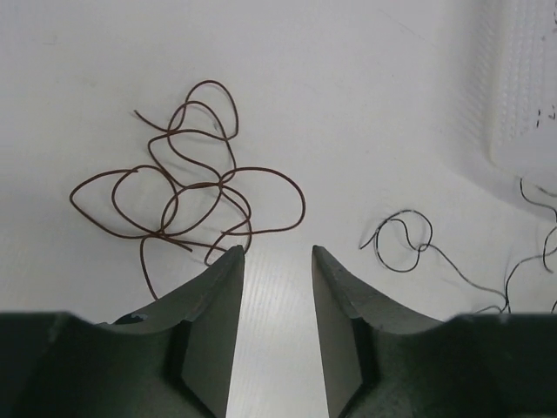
Taking depth into account, pixel (x=399, y=354) and pixel (x=437, y=286) are 0.302 metres apart.
Of pixel (x=402, y=165) and pixel (x=290, y=234), the one in front from the camera's view is pixel (x=290, y=234).
The range from the camera to pixel (x=399, y=354) is 0.047 metres.
